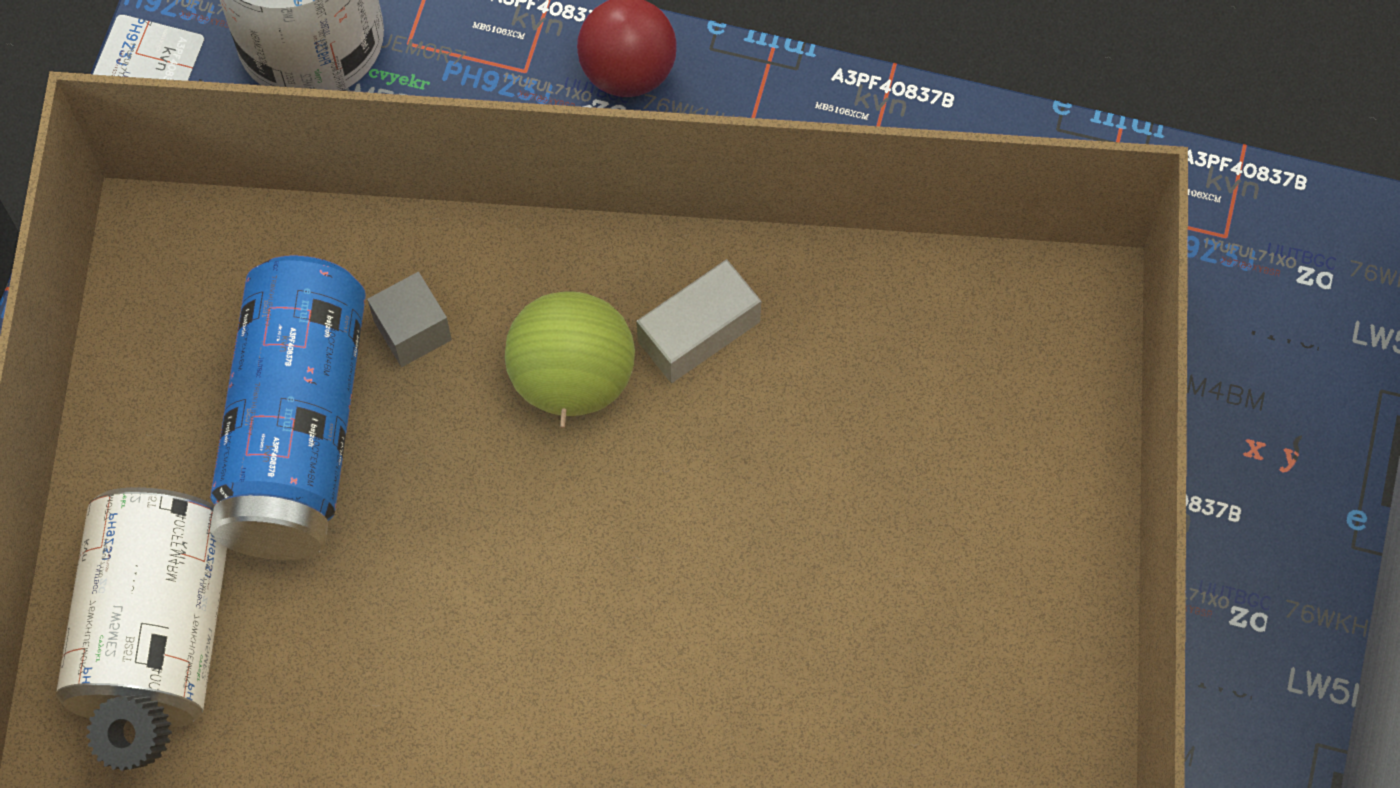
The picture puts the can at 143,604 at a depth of 4 feet.
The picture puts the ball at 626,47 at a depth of 5 feet.
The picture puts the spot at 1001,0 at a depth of 8 feet.
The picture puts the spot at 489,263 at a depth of 5 feet.
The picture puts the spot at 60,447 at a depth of 5 feet.
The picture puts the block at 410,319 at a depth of 5 feet.
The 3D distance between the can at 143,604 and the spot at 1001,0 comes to 5 feet.
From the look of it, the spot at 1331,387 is 5 feet from the camera.
